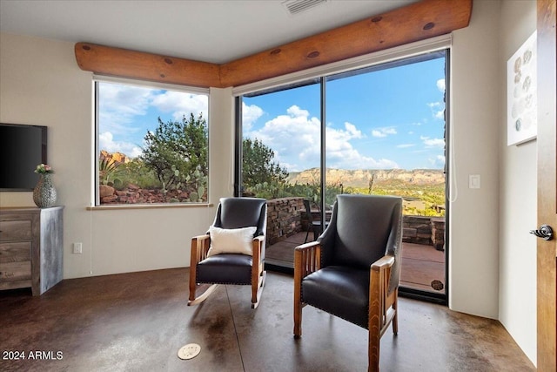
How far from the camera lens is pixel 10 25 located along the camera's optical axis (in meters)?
2.66

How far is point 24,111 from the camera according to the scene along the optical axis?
2.85m

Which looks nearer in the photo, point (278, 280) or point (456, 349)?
point (456, 349)

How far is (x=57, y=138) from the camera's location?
2.95 meters

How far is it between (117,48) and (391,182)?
11.6 feet

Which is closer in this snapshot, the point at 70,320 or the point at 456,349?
the point at 456,349

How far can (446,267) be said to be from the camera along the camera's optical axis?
2.35 metres

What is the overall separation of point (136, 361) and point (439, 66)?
3.36 meters

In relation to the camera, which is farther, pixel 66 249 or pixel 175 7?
pixel 66 249

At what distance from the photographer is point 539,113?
1122mm

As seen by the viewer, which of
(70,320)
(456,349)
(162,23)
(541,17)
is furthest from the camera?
(162,23)

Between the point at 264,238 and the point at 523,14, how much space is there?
2533mm

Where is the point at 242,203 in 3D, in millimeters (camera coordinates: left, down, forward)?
(397, 191, 2844)

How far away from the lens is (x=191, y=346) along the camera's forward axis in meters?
1.75

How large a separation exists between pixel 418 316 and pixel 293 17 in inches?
115

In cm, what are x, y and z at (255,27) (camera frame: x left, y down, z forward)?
(24, -165, 270)

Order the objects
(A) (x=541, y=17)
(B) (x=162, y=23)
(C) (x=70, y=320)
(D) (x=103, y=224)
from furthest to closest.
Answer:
(D) (x=103, y=224) → (B) (x=162, y=23) → (C) (x=70, y=320) → (A) (x=541, y=17)

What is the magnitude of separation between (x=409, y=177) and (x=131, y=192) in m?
3.34

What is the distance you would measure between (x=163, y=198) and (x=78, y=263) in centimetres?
117

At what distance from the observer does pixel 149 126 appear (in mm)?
3420

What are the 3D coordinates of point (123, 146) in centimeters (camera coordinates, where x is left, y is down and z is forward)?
(199, -50, 332)

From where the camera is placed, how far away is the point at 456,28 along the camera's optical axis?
2.17 metres

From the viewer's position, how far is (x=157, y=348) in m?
1.74
